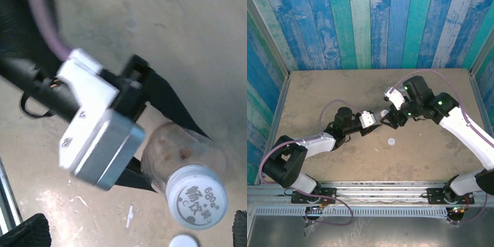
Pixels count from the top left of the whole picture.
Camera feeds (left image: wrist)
[request] Please estimate how far the held bottle at x=177, y=153 lies ahead of the gripper tips along its pointing axis.
a: 0.008 m
b: 0.080 m
c: 0.017 m
d: 0.036 m
[reply] b
[request] Compute the lateral displacement of the held bottle at x=177, y=153 from the center of the fingertips.
a: 0.026 m to the right
b: 0.026 m to the left
[reply] a
